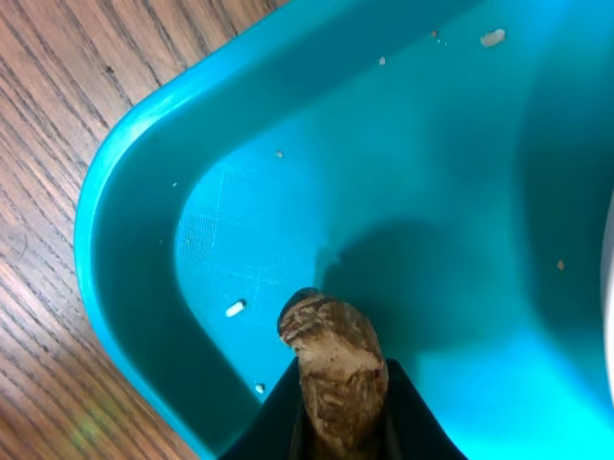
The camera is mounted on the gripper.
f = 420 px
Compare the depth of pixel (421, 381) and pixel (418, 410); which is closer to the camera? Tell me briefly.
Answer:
Pixel (418, 410).
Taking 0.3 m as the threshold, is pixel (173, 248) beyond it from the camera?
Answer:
No
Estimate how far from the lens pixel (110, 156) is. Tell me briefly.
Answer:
About 0.079 m from the camera.
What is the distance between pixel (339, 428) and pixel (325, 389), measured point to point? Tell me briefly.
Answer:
Straight line: 0.007 m.
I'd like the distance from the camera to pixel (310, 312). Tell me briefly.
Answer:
Roughly 0.079 m.
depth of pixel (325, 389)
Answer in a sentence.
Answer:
That's 0.073 m.
